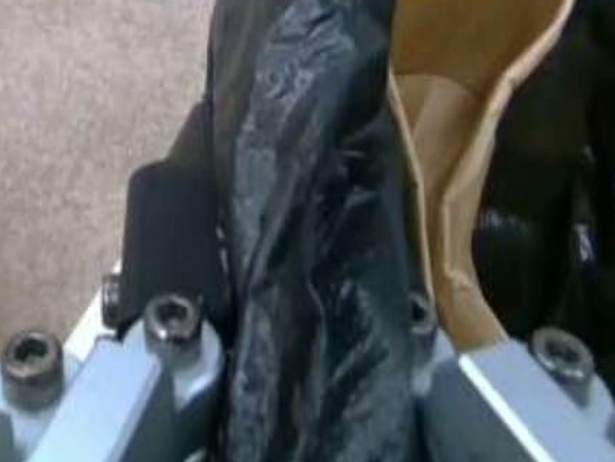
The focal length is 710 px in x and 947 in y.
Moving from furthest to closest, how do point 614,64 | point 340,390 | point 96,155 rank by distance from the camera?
point 96,155 → point 614,64 → point 340,390

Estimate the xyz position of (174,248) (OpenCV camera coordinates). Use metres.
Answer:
(-0.019, 0.002, 0.099)

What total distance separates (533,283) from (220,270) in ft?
0.543

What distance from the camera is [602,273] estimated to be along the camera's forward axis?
0.234 meters

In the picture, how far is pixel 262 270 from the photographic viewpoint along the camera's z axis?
0.090 meters

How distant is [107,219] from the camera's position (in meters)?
0.591

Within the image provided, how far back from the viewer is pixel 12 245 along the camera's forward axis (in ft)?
1.770

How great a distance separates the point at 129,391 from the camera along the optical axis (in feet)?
0.258

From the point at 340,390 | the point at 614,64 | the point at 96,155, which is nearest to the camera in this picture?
the point at 340,390

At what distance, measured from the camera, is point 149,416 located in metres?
0.079

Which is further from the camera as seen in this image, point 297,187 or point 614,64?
point 614,64

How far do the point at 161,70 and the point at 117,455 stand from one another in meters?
0.670

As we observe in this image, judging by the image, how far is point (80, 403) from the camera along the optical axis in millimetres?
77

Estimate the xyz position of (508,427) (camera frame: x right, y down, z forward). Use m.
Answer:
(0.021, 0.016, 0.082)

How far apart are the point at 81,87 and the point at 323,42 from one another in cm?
60.6

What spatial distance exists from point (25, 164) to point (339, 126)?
0.549 meters

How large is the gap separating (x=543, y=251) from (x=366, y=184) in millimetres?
158

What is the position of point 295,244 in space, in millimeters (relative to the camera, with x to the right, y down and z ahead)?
(-2, 1, 91)

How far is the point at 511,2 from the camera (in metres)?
0.178

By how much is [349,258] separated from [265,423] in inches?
0.76

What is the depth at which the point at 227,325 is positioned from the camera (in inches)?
3.72

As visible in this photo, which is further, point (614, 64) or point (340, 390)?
point (614, 64)
